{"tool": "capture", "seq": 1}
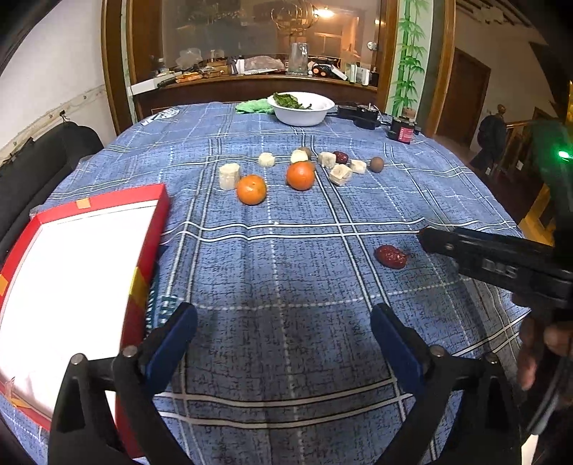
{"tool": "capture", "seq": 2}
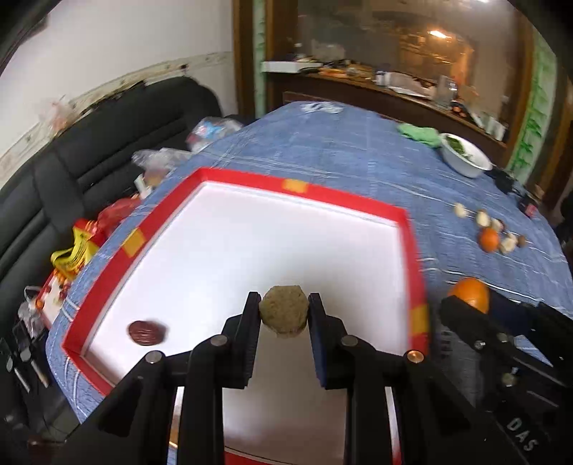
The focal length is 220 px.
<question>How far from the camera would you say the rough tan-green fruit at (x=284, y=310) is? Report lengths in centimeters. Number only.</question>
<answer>10.3</answer>
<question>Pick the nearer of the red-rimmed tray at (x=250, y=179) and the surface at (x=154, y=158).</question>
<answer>red-rimmed tray at (x=250, y=179)</answer>
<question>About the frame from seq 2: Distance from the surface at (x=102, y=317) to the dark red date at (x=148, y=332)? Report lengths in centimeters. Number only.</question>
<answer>6.1</answer>
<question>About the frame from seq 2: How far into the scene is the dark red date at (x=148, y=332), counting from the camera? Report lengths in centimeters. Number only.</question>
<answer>12.6</answer>
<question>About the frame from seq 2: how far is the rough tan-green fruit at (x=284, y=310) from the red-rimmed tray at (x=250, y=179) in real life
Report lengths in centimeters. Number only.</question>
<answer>18.7</answer>
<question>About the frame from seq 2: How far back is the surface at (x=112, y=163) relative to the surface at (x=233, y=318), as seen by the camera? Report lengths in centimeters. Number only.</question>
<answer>58.4</answer>
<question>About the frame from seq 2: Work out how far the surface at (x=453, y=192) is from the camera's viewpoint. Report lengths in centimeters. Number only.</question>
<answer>29.9</answer>
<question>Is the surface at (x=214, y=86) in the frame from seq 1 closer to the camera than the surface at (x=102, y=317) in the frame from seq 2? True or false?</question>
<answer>false</answer>
